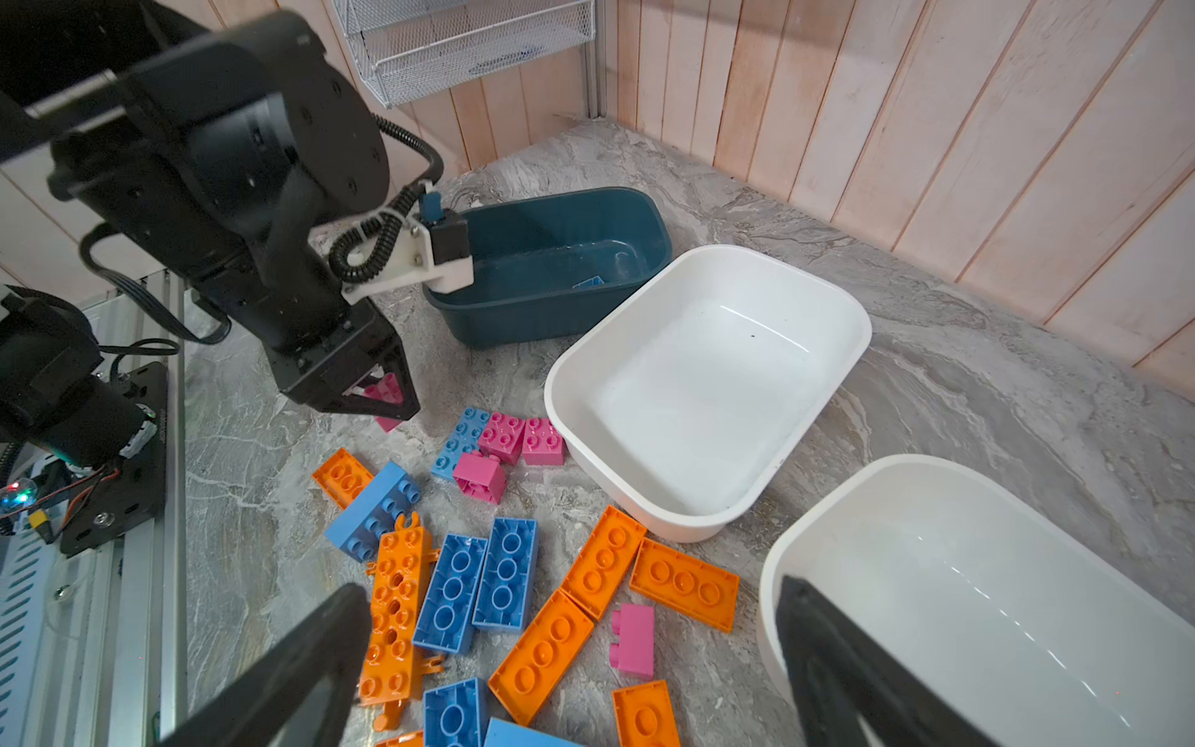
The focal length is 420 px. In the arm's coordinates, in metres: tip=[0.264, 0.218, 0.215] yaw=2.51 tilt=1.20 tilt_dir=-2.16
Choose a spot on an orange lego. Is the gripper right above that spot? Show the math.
Orange lego: pixel (674, 579)
Spot straight below the gripper: (600, 701)
Offset right in the image ~ 0.052 m
Offset up in the image ~ 0.056 m
Image right, in the arm's axes = (cos(yaw), sin(yaw)) = (cos(2.51), sin(2.51)) = (-0.807, 0.590)
Image up, in the arm's axes = (-sin(yaw), cos(yaw)) = (-0.590, -0.807)
Move = offset right * image right + offset up * image up = 0.052 * (-0.807, 0.590) + 0.056 * (-0.590, -0.807) = (-0.075, -0.015) m
Goal = tip + move = (0.264, 0.218) + (-0.075, -0.015) = (0.189, 0.203) m
Distance to move = sqrt((-0.075)**2 + (-0.015)**2) = 0.076 m
Lined up (within 0.02 m)? 0.076 >= 0.02, so no
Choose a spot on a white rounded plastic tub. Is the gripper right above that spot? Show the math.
White rounded plastic tub: pixel (691, 390)
Spot straight below the gripper: (600, 701)
Offset right in the image ~ 0.093 m
Offset up in the image ~ 0.205 m
Image right, in the arm's axes = (cos(yaw), sin(yaw)) = (cos(2.51), sin(2.51)) = (-0.807, 0.590)
Image up, in the arm's axes = (-sin(yaw), cos(yaw)) = (-0.590, -0.807)
Move = offset right * image right + offset up * image up = 0.093 * (-0.807, 0.590) + 0.205 * (-0.590, -0.807) = (-0.196, -0.111) m
Goal = tip + move = (0.264, 0.218) + (-0.196, -0.111) = (0.068, 0.107) m
Distance to move = sqrt((-0.196)**2 + (-0.111)**2) = 0.225 m
Lined up (within 0.02 m)? 0.225 >= 0.02, so no
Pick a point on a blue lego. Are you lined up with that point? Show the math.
Blue lego: pixel (508, 574)
Spot straight below the gripper: (600, 701)
Offset right in the image ~ -0.059 m
Offset up in the image ~ 0.065 m
Image right, in the arm's axes = (cos(yaw), sin(yaw)) = (cos(2.51), sin(2.51)) = (-0.807, 0.590)
Image up, in the arm's axes = (-sin(yaw), cos(yaw)) = (-0.590, -0.807)
Move = offset right * image right + offset up * image up = -0.059 * (-0.807, 0.590) + 0.065 * (-0.590, -0.807) = (0.009, -0.087) m
Goal = tip + move = (0.264, 0.218) + (0.009, -0.087) = (0.273, 0.131) m
Distance to move = sqrt(0.009**2 + (-0.087)**2) = 0.087 m
Lined up (within 0.02 m)? 0.087 >= 0.02, so no
